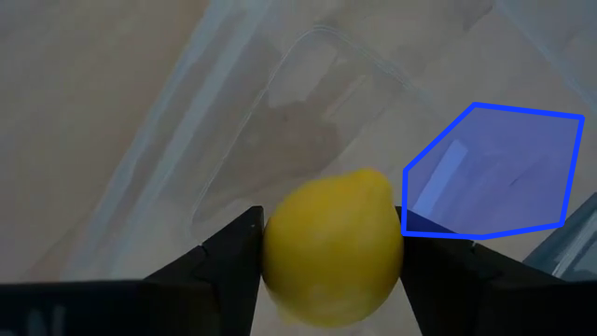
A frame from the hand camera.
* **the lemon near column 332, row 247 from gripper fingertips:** 2.6 cm
